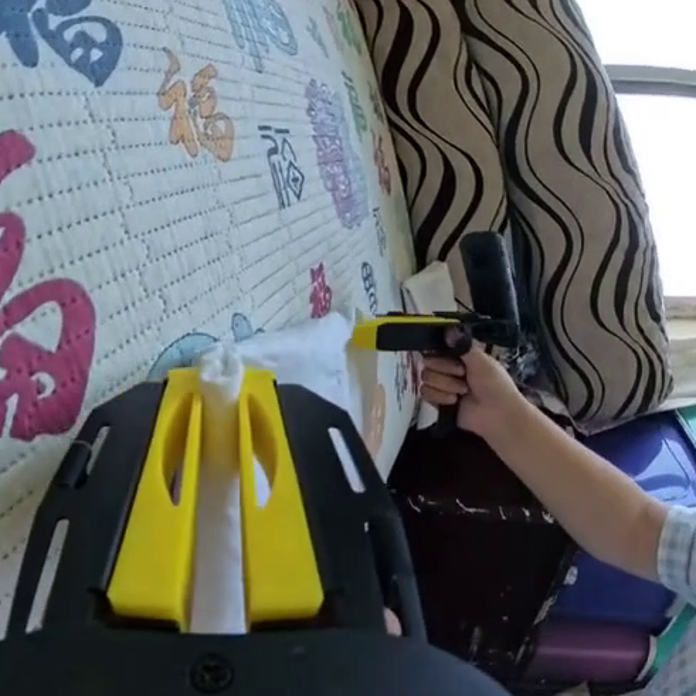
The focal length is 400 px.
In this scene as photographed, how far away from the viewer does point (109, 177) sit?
13.0cm

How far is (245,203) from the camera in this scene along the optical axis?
224mm

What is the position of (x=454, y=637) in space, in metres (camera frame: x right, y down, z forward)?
(0.304, 0.675, 0.819)

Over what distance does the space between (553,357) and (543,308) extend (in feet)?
0.39

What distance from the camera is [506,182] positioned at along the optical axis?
771mm

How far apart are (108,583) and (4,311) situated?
0.309 feet

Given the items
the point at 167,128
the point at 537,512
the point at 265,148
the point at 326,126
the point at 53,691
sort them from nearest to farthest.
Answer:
the point at 53,691 → the point at 167,128 → the point at 265,148 → the point at 326,126 → the point at 537,512

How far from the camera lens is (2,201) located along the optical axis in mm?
89

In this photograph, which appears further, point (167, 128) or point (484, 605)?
point (484, 605)

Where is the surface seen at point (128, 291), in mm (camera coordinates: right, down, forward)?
(-87, -24, 141)

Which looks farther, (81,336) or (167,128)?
(167,128)

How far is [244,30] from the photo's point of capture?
0.761 feet

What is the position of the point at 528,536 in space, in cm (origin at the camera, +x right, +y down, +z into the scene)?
(35.0, 33.1, 67.0)

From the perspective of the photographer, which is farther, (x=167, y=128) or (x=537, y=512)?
(x=537, y=512)

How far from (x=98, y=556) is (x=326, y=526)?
44mm

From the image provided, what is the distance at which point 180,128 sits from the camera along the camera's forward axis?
0.17 meters

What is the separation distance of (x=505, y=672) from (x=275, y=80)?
119.0 centimetres

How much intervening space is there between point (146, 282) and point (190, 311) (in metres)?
0.03

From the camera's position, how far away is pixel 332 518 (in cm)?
7.7

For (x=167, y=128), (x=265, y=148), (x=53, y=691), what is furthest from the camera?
(x=265, y=148)

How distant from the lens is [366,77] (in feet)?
1.98

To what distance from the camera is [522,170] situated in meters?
0.75

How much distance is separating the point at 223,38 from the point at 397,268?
1.603ft
